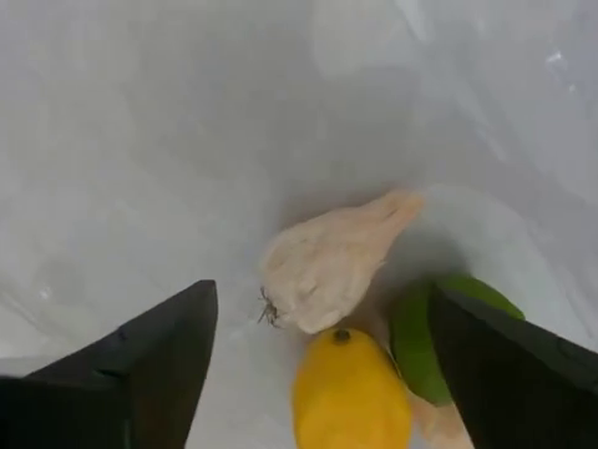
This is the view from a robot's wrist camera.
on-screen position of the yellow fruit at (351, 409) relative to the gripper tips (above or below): below
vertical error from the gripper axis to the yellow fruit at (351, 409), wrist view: 5.6 centimeters down
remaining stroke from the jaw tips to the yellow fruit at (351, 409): 1.6 centimeters
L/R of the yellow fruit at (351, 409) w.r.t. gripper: right
